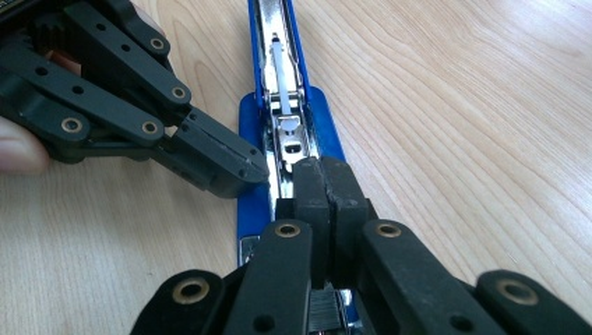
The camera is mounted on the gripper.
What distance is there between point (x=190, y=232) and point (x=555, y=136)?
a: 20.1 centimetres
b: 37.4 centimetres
a
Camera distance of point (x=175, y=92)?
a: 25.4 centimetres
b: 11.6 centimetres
b
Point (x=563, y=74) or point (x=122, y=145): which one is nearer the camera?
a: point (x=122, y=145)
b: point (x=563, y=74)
a
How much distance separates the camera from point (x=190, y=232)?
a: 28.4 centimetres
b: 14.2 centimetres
b
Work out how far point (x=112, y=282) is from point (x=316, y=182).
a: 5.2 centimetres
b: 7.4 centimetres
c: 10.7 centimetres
c
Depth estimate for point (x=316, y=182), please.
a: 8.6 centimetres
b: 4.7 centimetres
a
